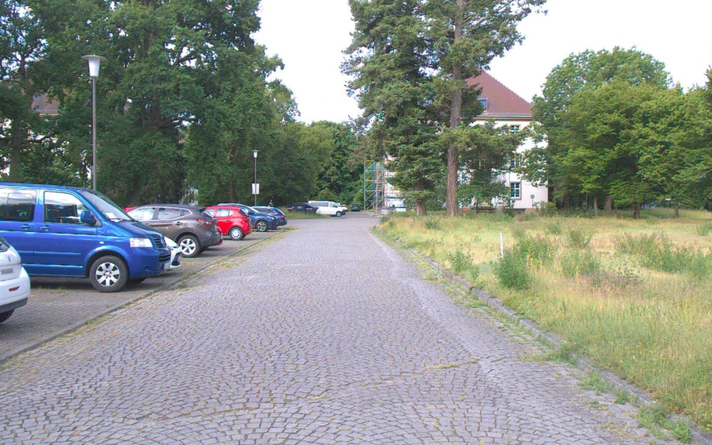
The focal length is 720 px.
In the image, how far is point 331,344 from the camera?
806cm

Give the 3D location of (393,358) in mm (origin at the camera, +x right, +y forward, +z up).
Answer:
(384, 7411, -1322)

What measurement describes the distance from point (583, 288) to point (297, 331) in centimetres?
499

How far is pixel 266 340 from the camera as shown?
8344mm

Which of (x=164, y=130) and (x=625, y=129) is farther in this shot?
(x=164, y=130)

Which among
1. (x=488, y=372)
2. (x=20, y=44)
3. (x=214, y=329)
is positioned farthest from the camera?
(x=20, y=44)

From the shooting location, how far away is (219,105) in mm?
63345

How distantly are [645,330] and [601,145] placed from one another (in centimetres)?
5607

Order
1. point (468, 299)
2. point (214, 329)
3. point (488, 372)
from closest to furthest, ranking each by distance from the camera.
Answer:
point (488, 372) → point (214, 329) → point (468, 299)

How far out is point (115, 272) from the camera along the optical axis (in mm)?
13958

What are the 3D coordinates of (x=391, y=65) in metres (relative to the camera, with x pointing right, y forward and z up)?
(2.68, 54.50, 11.34)

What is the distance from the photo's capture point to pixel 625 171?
58169 mm

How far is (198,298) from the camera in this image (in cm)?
1266

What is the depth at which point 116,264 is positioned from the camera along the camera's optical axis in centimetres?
1386

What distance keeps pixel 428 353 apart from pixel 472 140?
4287 centimetres

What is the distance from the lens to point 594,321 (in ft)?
28.4

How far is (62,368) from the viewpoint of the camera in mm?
7314

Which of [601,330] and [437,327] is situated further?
[437,327]

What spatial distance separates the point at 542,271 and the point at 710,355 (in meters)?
7.41

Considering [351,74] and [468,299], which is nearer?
[468,299]

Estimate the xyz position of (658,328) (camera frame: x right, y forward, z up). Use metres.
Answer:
(3.06, 7.25, -1.02)

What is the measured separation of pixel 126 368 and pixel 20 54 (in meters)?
49.2

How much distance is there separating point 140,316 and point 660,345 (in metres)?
7.40
